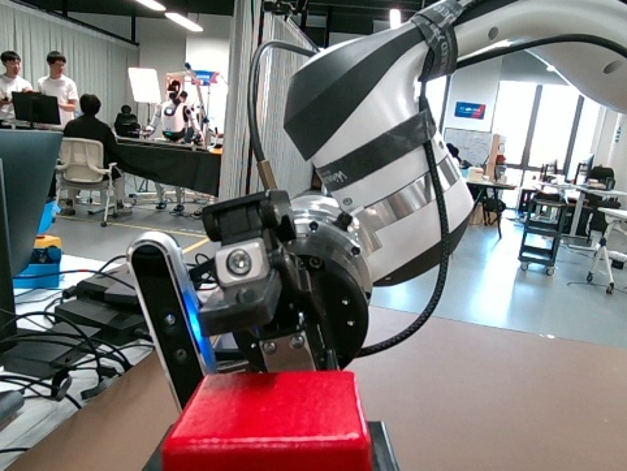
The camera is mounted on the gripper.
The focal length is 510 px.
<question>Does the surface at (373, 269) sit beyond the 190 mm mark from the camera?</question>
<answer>yes</answer>
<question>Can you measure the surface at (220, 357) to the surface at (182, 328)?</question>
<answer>approximately 96 mm</answer>
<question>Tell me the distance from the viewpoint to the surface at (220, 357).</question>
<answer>approximately 367 mm</answer>
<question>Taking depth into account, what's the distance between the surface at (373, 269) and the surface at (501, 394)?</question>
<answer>approximately 672 mm</answer>
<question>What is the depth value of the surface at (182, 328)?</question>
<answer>approximately 280 mm</answer>
